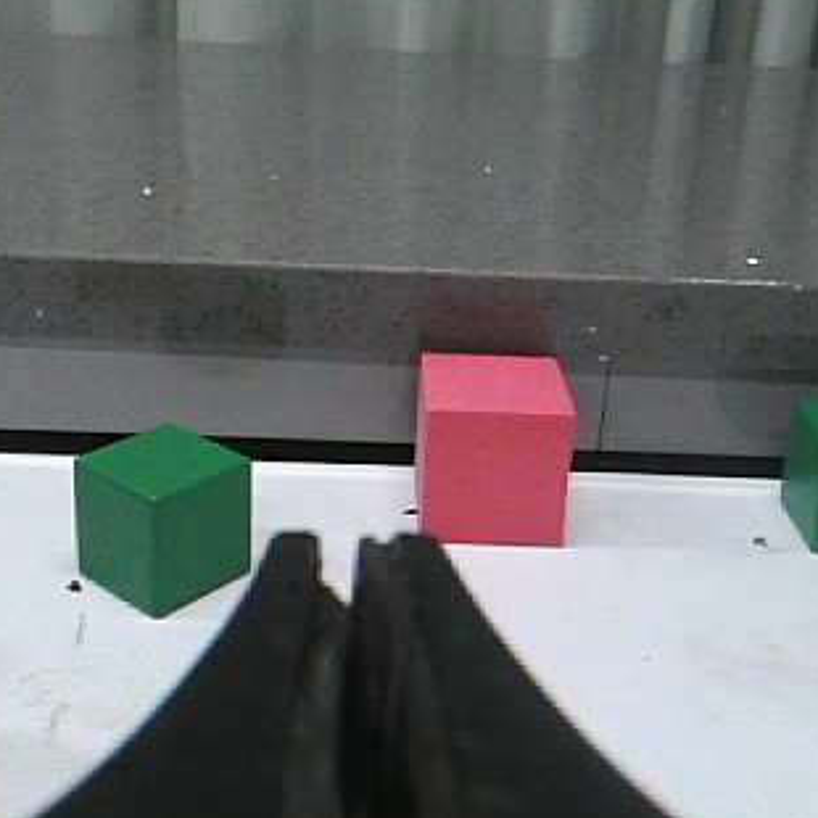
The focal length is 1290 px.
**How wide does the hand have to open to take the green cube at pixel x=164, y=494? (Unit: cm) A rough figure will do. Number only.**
6

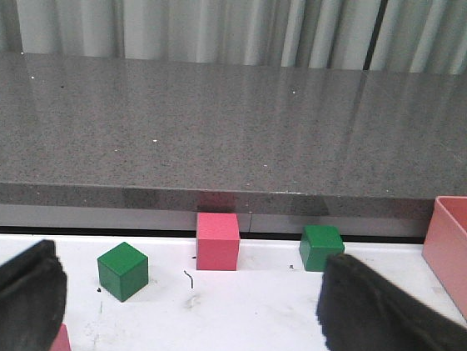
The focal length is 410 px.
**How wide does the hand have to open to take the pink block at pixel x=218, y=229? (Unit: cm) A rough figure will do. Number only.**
6

